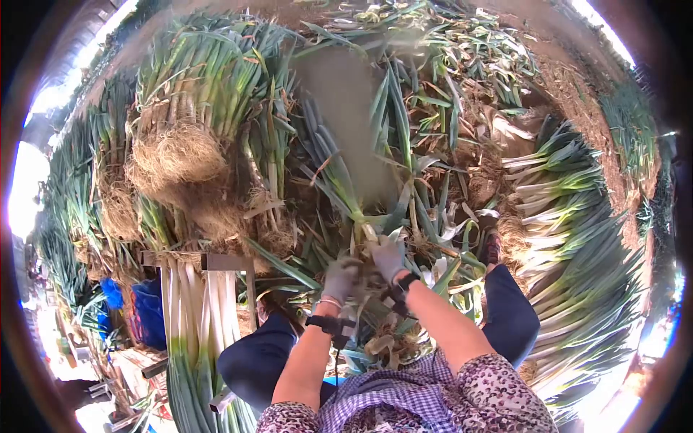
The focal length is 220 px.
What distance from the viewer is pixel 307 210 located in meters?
0.772

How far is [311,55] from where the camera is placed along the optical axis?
880 millimetres

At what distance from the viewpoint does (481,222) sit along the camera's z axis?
0.774 metres

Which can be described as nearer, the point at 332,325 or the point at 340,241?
the point at 332,325

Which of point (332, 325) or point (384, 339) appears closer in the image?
point (332, 325)

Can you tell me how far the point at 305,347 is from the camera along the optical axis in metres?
0.333

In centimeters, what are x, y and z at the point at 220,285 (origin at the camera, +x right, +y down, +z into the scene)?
(-33.8, 17.0, 48.1)

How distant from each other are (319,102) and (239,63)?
0.385 metres

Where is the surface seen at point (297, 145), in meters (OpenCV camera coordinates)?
(-0.209, -0.281, 0.802)

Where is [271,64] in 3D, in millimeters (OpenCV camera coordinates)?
(-355, -674, 752)

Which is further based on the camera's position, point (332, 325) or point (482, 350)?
point (332, 325)

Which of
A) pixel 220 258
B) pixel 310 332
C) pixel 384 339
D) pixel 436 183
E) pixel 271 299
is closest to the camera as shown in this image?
pixel 310 332

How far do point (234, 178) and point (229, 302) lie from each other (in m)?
0.407

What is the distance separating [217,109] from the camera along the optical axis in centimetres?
61.1

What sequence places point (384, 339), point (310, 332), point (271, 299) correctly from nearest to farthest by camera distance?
1. point (310, 332)
2. point (384, 339)
3. point (271, 299)

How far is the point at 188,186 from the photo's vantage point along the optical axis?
50.1cm

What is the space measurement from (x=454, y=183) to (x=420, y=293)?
1.827 ft

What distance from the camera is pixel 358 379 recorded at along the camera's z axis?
41.7 centimetres

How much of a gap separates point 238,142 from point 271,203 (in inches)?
10.63

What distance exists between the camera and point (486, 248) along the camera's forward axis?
0.763 m

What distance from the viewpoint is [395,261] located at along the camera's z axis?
1.542 feet

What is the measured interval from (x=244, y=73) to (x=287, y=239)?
656 mm

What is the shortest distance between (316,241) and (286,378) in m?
0.472
